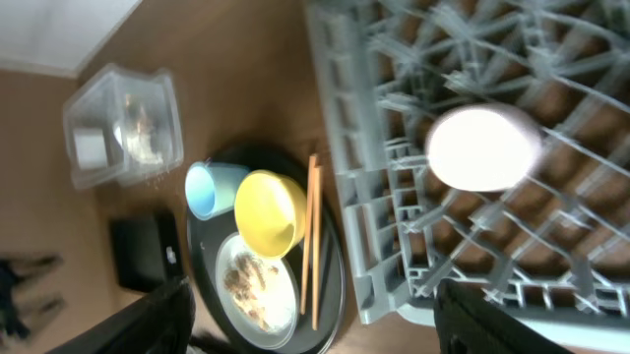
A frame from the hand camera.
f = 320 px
When listing objects in order starting from the image's left edge, does the blue cup come after or before the gripper?
A) after
B) before
=> B
Sharing only one half of the picture, right or left, which half would mostly leave out the blue cup?
A) left
B) right
=> B
